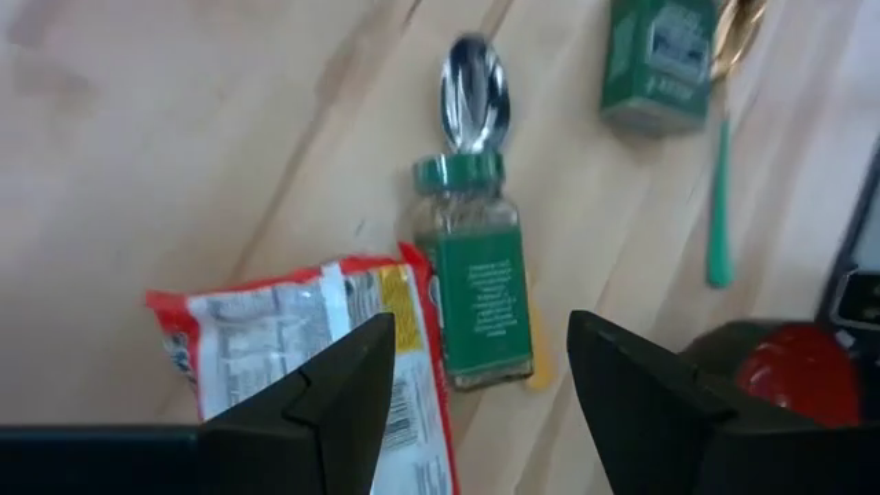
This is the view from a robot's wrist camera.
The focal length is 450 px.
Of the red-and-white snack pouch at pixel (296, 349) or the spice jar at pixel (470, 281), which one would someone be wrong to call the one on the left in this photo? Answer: the spice jar
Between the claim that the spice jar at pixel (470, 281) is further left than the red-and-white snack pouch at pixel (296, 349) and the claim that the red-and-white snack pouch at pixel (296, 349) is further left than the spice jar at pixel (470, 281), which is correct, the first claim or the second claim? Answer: the second claim
